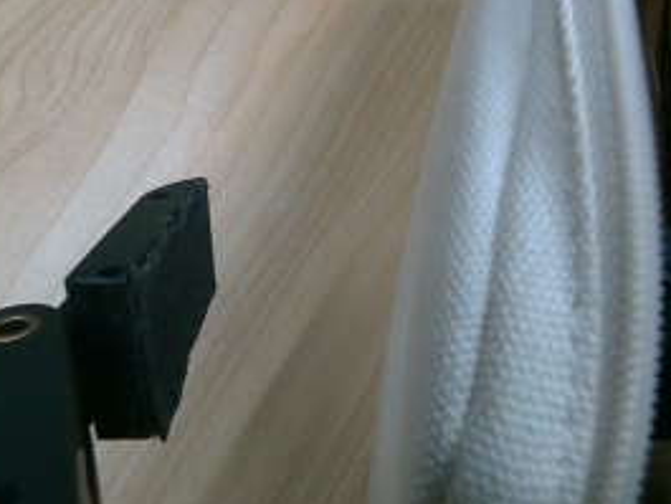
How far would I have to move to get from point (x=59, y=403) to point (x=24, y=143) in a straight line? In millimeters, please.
Around 123 millimeters.

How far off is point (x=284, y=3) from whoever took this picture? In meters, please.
Around 0.198 meters.

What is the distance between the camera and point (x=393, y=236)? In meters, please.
Around 0.164 meters.

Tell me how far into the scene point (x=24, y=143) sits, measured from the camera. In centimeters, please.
Around 15.6 centimeters.

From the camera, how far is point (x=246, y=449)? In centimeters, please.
Around 13.1 centimeters.

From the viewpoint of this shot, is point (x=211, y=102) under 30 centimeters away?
Yes.

